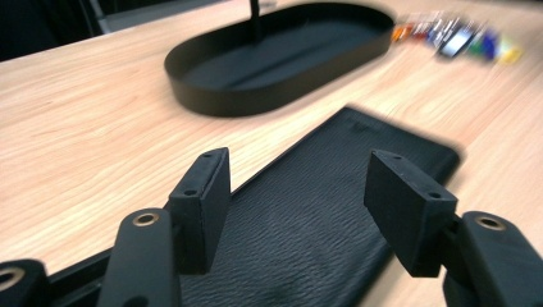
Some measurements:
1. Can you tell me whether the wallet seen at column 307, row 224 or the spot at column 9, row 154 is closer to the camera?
the wallet seen at column 307, row 224
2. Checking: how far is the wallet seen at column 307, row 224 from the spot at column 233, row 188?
6.4 cm
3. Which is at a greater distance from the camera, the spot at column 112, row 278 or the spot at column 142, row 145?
the spot at column 142, row 145
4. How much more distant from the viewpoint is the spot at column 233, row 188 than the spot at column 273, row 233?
4.2 cm
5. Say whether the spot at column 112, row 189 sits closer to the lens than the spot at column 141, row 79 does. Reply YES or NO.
YES
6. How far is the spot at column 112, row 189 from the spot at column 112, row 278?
17.6 cm
